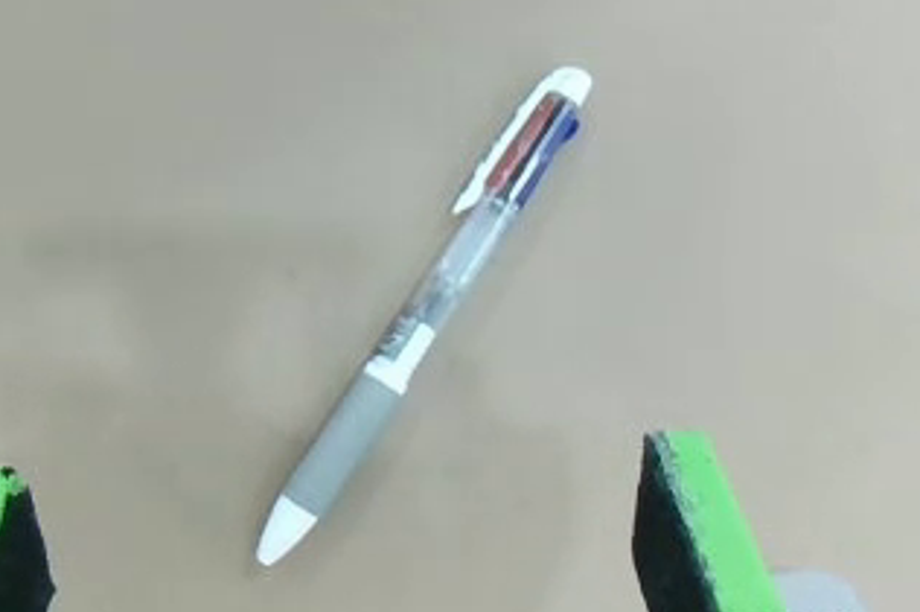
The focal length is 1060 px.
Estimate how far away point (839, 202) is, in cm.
27.0
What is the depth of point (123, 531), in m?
0.24
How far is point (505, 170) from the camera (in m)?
0.25
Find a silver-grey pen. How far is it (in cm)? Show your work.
Position in the image: (432, 319)
Endpoints: (260, 560), (579, 69)
Size in pixels = sqrt((579 - 260)**2 + (560 - 69)**2) = 586 px
Actual size ~ 14.1 cm
Depth = focal length * actual size / size in pixels = 1060 * 14.1 / 586 = 25.5 cm
